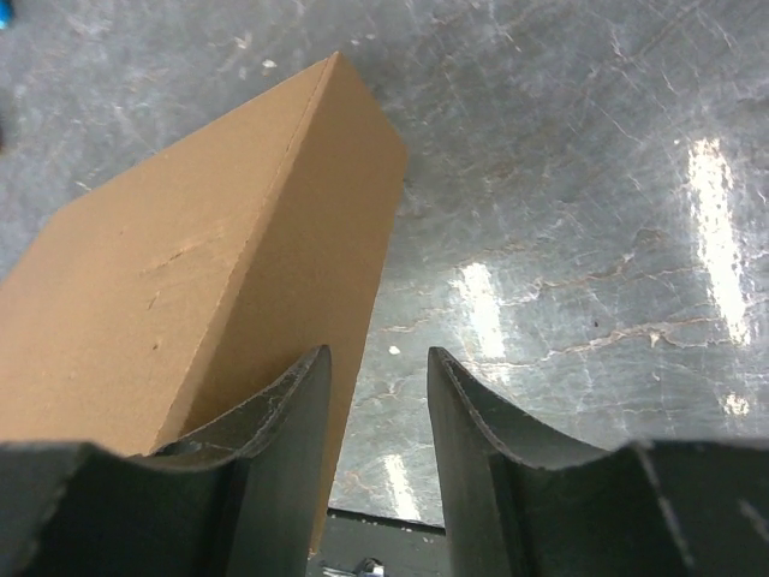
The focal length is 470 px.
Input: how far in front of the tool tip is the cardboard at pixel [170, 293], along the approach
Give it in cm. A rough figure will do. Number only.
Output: 2
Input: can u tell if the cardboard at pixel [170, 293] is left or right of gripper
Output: left
